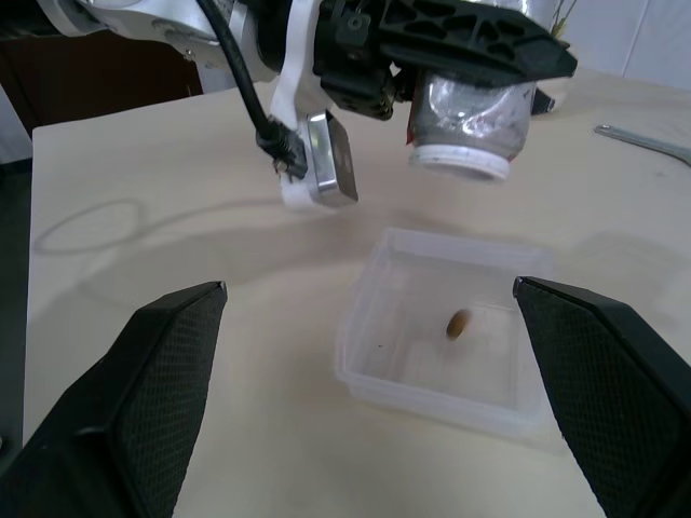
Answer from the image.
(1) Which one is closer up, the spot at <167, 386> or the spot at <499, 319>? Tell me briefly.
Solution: Looks like the spot at <167, 386>.
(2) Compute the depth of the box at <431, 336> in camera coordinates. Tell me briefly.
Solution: Maybe 273 mm.
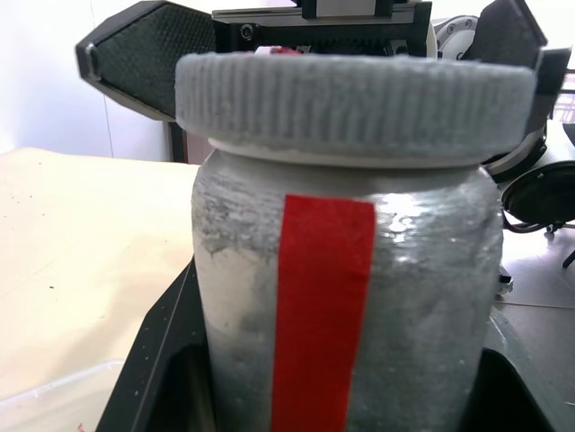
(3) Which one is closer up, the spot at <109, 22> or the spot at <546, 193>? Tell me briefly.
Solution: Looks like the spot at <109, 22>.
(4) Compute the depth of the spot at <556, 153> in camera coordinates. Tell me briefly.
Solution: Maybe 238 mm.
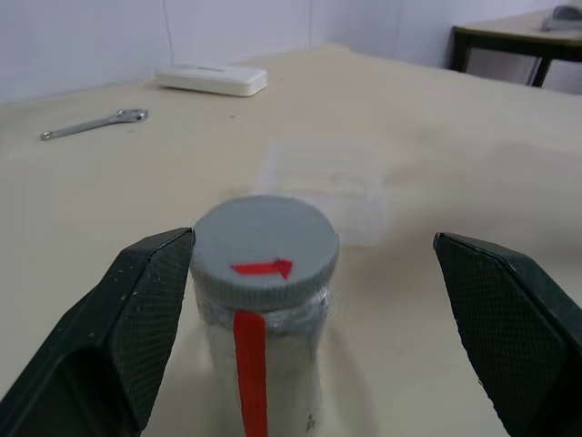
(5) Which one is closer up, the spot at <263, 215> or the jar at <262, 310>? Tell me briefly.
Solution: Looks like the jar at <262, 310>.
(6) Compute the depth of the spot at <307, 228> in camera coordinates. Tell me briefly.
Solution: Maybe 111 mm.
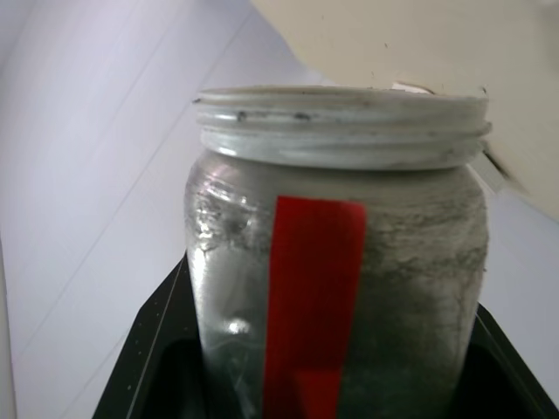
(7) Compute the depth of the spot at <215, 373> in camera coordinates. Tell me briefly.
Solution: Maybe 60 mm.
